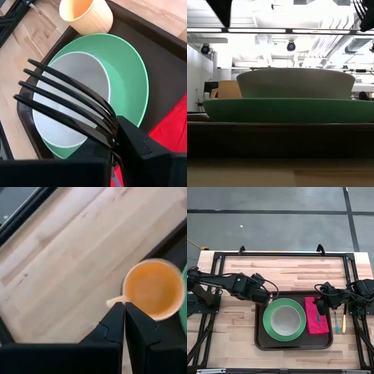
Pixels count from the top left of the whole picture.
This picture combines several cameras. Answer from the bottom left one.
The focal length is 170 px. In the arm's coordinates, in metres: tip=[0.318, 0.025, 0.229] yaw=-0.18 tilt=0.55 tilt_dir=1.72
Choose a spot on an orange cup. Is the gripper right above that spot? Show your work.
Orange cup: pixel (154, 288)
Going straight down, the gripper lands at: (138, 311)
Offset right in the picture ≈ 0.027 m
Offset up in the picture ≈ 0.034 m
Picture right, in the arm's axes = (cos(yaw), sin(yaw)) = (cos(-0.18), sin(-0.18)) = (0.984, -0.179)
Picture up, in the arm's axes = (-sin(yaw), cos(yaw)) = (0.179, 0.984)
Move = offset right × picture right + offset up × picture up = 0.027 × (0.984, -0.179) + 0.034 × (0.179, 0.984) = (0.033, 0.029) m
Target = tip + move = (0.318, 0.025) + (0.033, 0.029) = (0.351, 0.054) m
Length of the move = √(0.033² + 0.029²) = 0.044 m
Lined up (within 0.02 m)? 0.044 ≥ 0.02, so no
